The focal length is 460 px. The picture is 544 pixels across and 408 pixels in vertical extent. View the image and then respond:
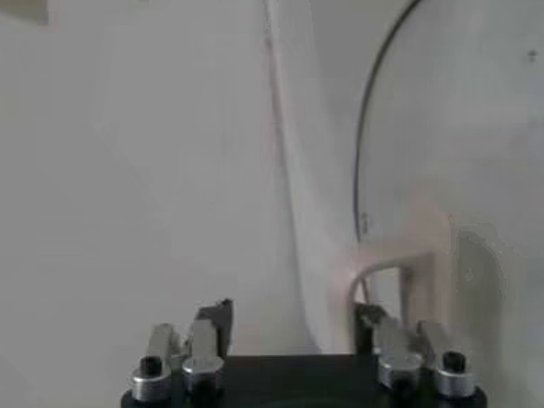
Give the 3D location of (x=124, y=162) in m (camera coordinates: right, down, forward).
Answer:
(-0.175, -0.049, 0.539)

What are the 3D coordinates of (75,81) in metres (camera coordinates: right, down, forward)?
(-0.220, -0.137, 0.507)

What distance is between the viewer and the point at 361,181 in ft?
1.071

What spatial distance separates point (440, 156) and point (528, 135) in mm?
59

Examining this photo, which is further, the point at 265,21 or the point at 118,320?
the point at 118,320

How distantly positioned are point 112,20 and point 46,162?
0.177 m

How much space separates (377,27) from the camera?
0.845 feet

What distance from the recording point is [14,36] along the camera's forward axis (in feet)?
1.589

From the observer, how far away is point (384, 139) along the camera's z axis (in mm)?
275

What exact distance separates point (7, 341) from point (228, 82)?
1.400 feet

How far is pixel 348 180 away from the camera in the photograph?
1.158 feet

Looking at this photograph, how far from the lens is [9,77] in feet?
1.617

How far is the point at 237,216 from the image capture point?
0.582 meters

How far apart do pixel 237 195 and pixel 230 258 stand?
3.29 inches

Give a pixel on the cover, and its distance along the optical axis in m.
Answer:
(540, 153), 0.158 m

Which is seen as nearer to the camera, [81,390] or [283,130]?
[283,130]

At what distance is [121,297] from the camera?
0.581 meters

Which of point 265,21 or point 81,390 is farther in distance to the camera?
point 81,390
